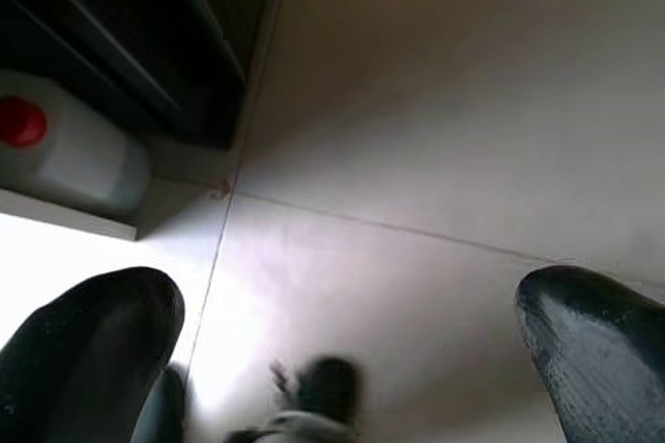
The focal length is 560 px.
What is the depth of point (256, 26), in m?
0.67
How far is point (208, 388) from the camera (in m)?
0.68
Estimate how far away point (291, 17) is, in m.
0.72
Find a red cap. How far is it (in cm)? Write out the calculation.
Location: (15, 135)
Edge pixels: (16, 96), (16, 147)
Size in pixels = 147 − 96 = 51 px
True size ≈ 4.4 cm
Distance from the camera = focal length × true size ÷ size in pixels = 560 × 4.4 ÷ 51 = 48.3 cm
